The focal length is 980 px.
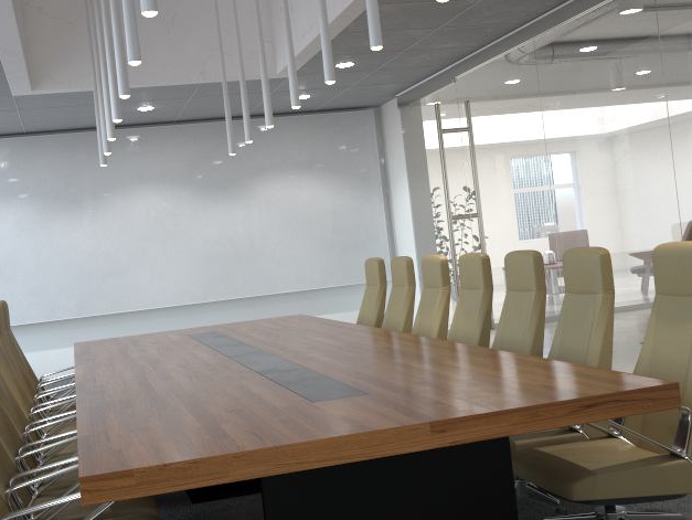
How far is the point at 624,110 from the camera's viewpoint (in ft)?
26.9

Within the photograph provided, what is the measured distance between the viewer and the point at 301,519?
12.1 feet

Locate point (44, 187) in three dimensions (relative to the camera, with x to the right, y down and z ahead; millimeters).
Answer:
(-4005, -968, 12847)

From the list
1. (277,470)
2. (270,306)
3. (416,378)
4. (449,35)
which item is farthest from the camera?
(270,306)

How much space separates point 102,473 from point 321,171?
35.4 feet

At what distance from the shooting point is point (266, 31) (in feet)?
34.9

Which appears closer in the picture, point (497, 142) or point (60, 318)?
point (497, 142)

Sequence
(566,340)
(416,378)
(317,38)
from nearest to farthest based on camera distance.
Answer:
1. (416,378)
2. (566,340)
3. (317,38)

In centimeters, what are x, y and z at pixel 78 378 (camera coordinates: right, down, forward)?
(-173, 77, 631)

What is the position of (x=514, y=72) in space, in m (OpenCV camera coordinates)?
(1.71, -1.91, 9.99)

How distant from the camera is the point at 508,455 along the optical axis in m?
3.91

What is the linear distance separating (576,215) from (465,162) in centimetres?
254

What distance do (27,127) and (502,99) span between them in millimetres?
6118

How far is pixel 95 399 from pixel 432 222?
7969 millimetres

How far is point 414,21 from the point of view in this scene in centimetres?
885

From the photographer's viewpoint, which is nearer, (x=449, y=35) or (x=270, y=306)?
(x=449, y=35)

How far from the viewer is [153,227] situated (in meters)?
13.2

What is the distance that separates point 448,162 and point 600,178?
345cm

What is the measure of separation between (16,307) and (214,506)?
292 inches

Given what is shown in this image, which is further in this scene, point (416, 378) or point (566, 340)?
point (566, 340)

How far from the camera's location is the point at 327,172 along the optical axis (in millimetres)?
13911

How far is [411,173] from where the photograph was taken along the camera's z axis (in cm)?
1323

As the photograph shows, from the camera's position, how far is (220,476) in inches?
134
